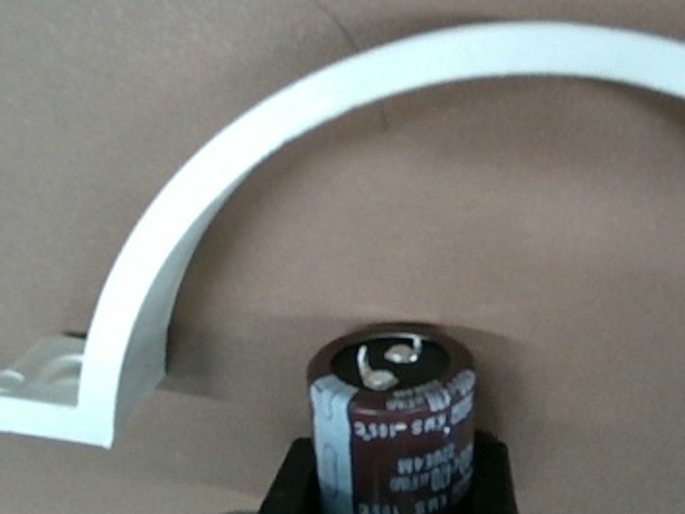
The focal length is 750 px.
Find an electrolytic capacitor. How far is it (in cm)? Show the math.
Pixel: (392, 466)
Edges: (317, 473), (471, 473)
Apparent size = 471 - 317 = 154 px
Physical size ≈ 2.8 cm
Distance = focal length * physical size / apparent size = 750 * 2.8 / 154 = 13.6 cm
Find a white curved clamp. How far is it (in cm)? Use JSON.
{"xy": [601, 55], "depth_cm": 10.8}
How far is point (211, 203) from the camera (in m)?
0.124
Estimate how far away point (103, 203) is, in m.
0.148
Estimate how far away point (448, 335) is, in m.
0.148
